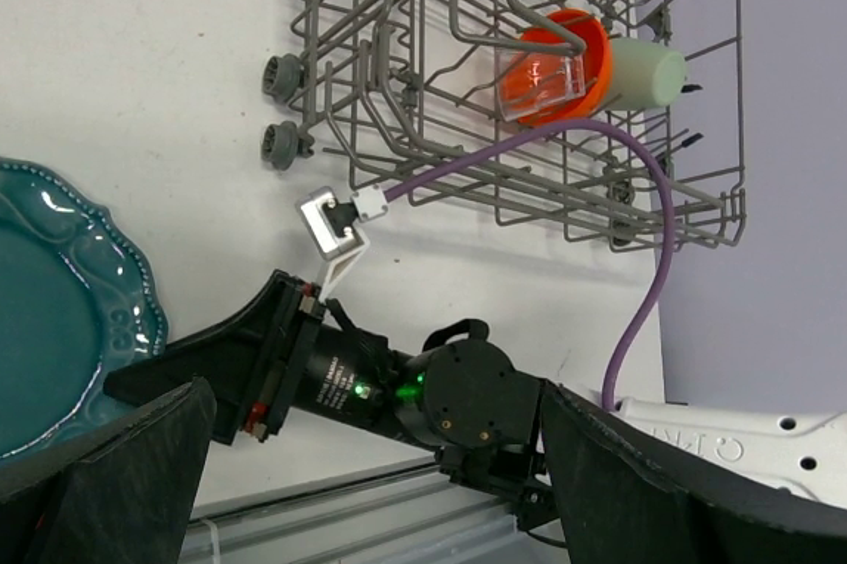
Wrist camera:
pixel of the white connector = (369, 203)
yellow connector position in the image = Yellow connector not visible.
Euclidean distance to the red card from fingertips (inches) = Not in frame.
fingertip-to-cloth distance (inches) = Not in view.
